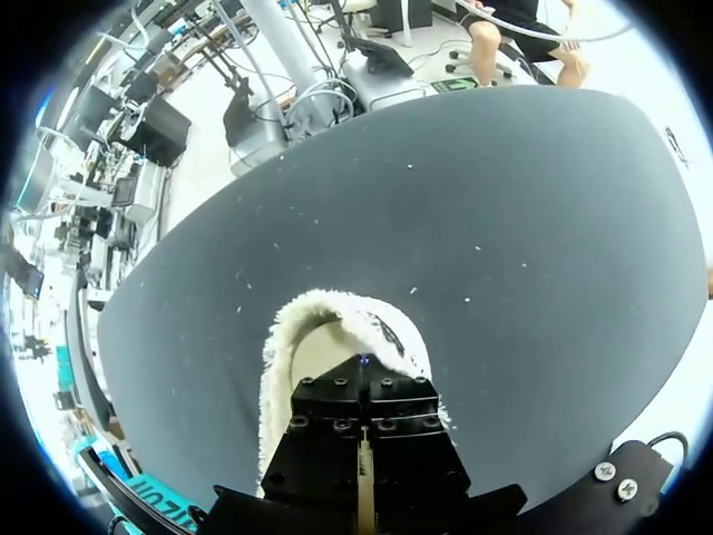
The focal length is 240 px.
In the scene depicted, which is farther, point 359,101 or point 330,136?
point 359,101

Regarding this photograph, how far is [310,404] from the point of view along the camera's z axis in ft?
0.234

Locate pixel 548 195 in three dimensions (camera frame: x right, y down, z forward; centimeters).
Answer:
(13.0, -5.5, 12.1)

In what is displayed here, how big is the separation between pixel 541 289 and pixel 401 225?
0.098m

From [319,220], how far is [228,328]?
0.100m

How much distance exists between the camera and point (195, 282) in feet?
0.512

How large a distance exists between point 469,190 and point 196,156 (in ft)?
5.849

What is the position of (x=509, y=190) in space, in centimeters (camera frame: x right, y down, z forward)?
(9.6, -5.6, 12.6)

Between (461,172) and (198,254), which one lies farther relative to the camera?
(198,254)

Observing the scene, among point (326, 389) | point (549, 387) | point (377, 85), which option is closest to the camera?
point (326, 389)

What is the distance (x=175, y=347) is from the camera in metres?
0.154

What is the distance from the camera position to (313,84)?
25.24 inches

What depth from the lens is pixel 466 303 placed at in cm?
12.3

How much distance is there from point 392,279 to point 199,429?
0.719 feet

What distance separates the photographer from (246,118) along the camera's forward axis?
0.706 meters

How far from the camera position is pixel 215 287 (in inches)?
5.97

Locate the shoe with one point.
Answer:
(279, 368)

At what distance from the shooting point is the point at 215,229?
0.158 m
